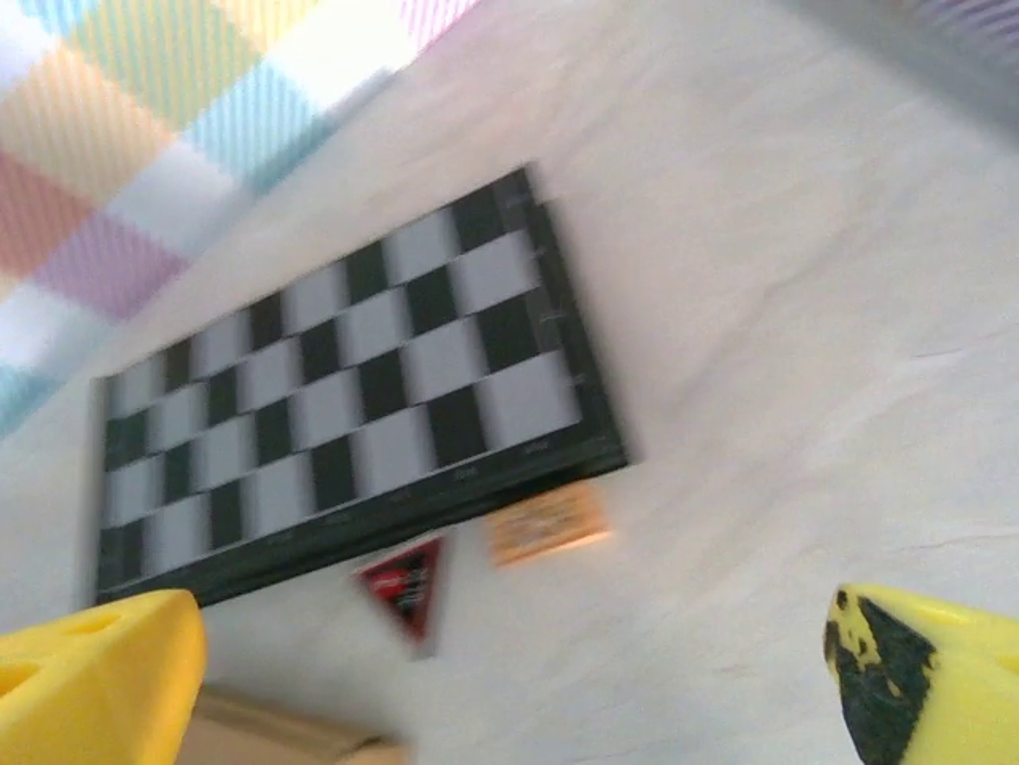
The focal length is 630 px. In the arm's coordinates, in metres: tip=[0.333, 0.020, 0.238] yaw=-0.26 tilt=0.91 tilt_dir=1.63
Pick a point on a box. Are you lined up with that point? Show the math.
Box: pixel (234, 729)
Where the gripper would land if lowered vertically: (701, 633)
Offset right in the image ~ -0.235 m
Offset up in the image ~ -0.043 m
Image right, in the arm's axes = (cos(yaw), sin(yaw)) = (cos(-0.26), sin(-0.26)) = (0.966, -0.257)
Image up, in the arm's axes = (-sin(yaw), cos(yaw)) = (0.257, 0.966)
Move = offset right * image right + offset up * image up = -0.235 * (0.966, -0.257) + (-0.043) * (0.257, 0.966) = (-0.238, 0.019) m
Target = tip + move = (0.333, 0.020) + (-0.238, 0.019) = (0.095, 0.039) m
Distance to move = sqrt((-0.238)**2 + 0.019**2) = 0.239 m
Lined up (within 0.02 m)? 0.239 >= 0.02, so no
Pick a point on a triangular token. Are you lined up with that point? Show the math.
Triangular token: pixel (402, 577)
Where the gripper would land if lowered vertically: (701, 633)
Offset right in the image ~ -0.159 m
Offset up in the image ~ 0.032 m
Image right, in the arm's axes = (cos(yaw), sin(yaw)) = (cos(-0.26), sin(-0.26)) = (0.966, -0.257)
Image up, in the arm's axes = (-sin(yaw), cos(yaw)) = (0.257, 0.966)
Move = offset right * image right + offset up * image up = -0.159 * (0.966, -0.257) + 0.032 * (0.257, 0.966) = (-0.145, 0.072) m
Target = tip + move = (0.333, 0.020) + (-0.145, 0.072) = (0.188, 0.092) m
Distance to move = sqrt((-0.145)**2 + 0.072**2) = 0.162 m
Lined up (within 0.02 m)? 0.162 >= 0.02, so no
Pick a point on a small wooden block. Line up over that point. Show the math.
Small wooden block: pixel (561, 518)
Where the gripper would land if lowered vertically: (701, 633)
Offset right in the image ~ -0.060 m
Offset up in the image ~ 0.055 m
Image right, in the arm's axes = (cos(yaw), sin(yaw)) = (cos(-0.26), sin(-0.26)) = (0.966, -0.257)
Image up, in the arm's axes = (-sin(yaw), cos(yaw)) = (0.257, 0.966)
Move = offset right * image right + offset up * image up = -0.060 * (0.966, -0.257) + 0.055 * (0.257, 0.966) = (-0.044, 0.069) m
Target = tip + move = (0.333, 0.020) + (-0.044, 0.069) = (0.289, 0.089) m
Distance to move = sqrt((-0.044)**2 + 0.069**2) = 0.082 m
Lined up before moving (within 0.02 m)? 0.082 >= 0.02, so no
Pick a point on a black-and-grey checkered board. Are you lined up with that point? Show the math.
Black-and-grey checkered board: pixel (411, 389)
Where the gripper would land if lowered vertically: (701, 633)
Offset right in the image ~ -0.134 m
Offset up in the image ~ 0.128 m
Image right, in the arm's axes = (cos(yaw), sin(yaw)) = (cos(-0.26), sin(-0.26)) = (0.966, -0.257)
Image up, in the arm's axes = (-sin(yaw), cos(yaw)) = (0.257, 0.966)
Move = offset right * image right + offset up * image up = -0.134 * (0.966, -0.257) + 0.128 * (0.257, 0.966) = (-0.097, 0.158) m
Target = tip + move = (0.333, 0.020) + (-0.097, 0.158) = (0.236, 0.178) m
Distance to move = sqrt((-0.097)**2 + 0.158**2) = 0.185 m
Lined up (within 0.02 m)? 0.185 >= 0.02, so no
